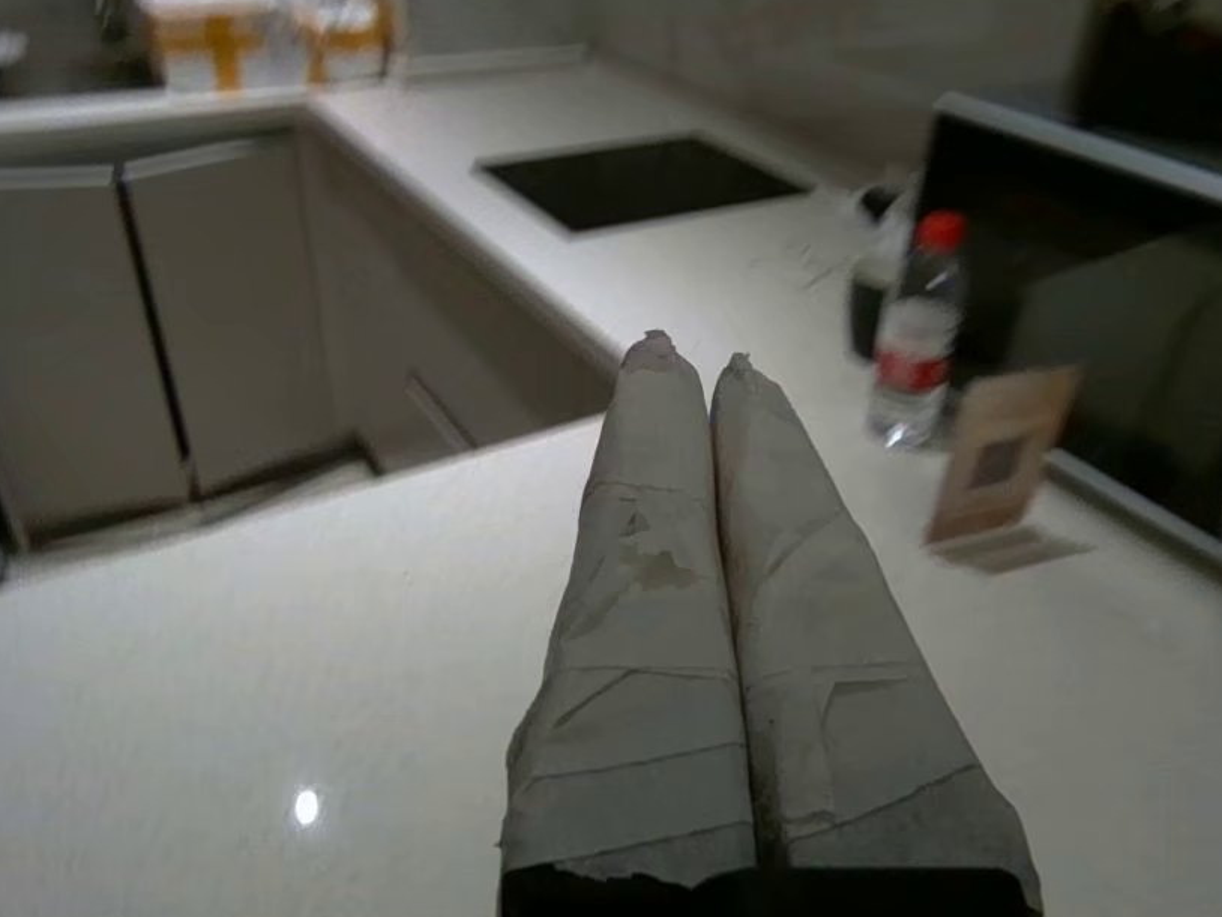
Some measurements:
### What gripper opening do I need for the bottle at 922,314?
6.3 cm

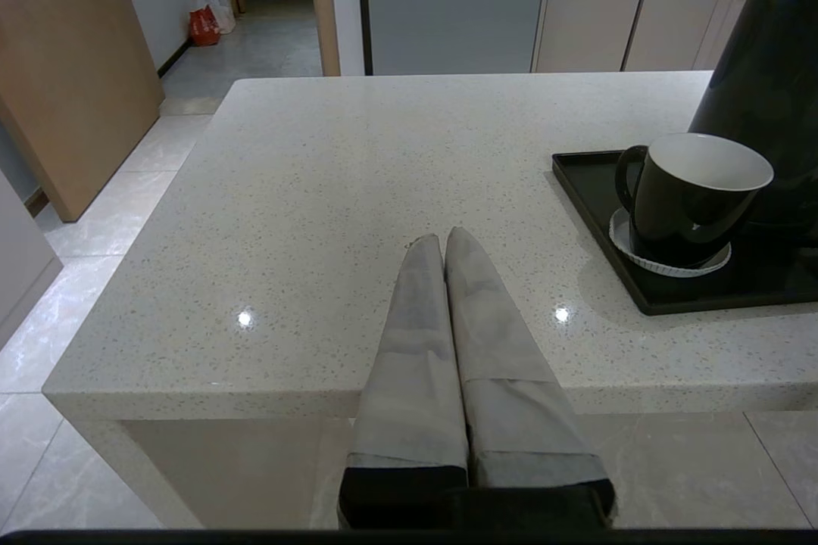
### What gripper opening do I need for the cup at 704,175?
10.6 cm

